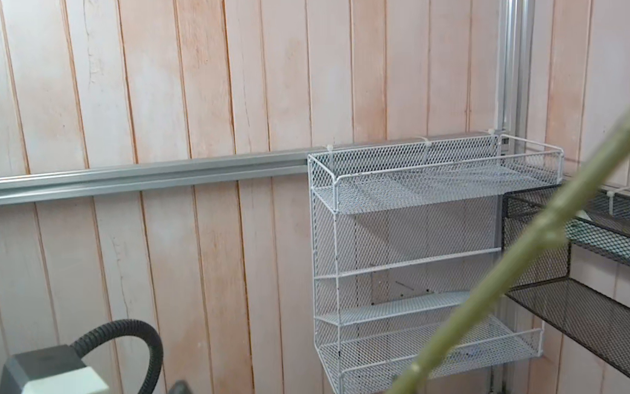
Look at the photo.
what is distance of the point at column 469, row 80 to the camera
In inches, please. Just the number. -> 26.2
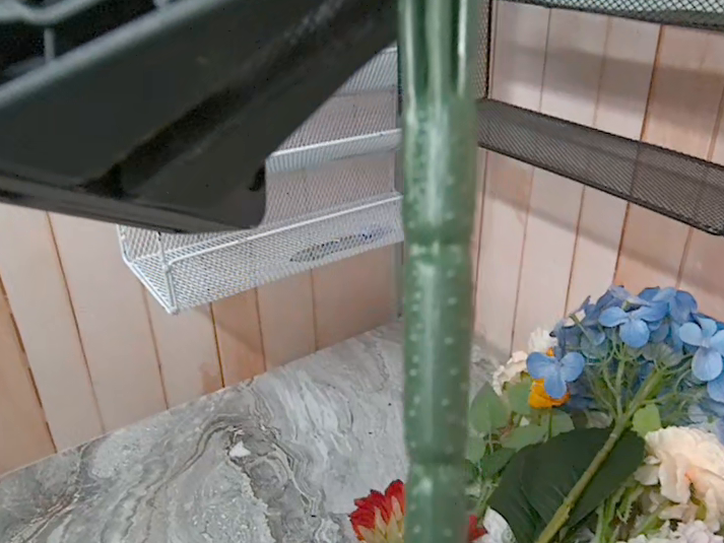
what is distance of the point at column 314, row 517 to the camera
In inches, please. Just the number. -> 21.8
